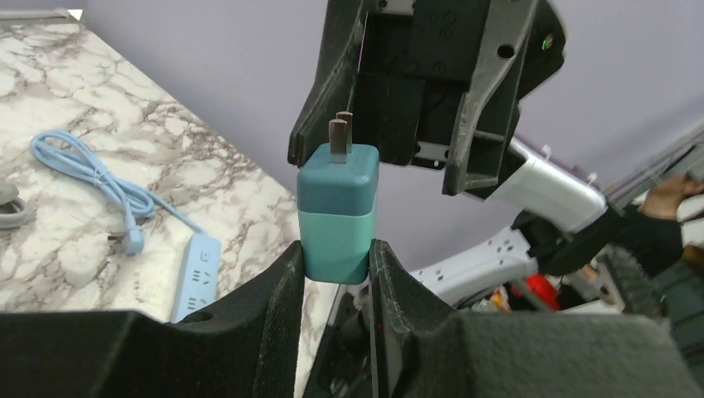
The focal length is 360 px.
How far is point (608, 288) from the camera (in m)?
0.643
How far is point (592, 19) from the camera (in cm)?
58.6
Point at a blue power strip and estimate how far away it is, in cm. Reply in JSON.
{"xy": [197, 290], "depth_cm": 46.3}
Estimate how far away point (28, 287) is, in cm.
37.1
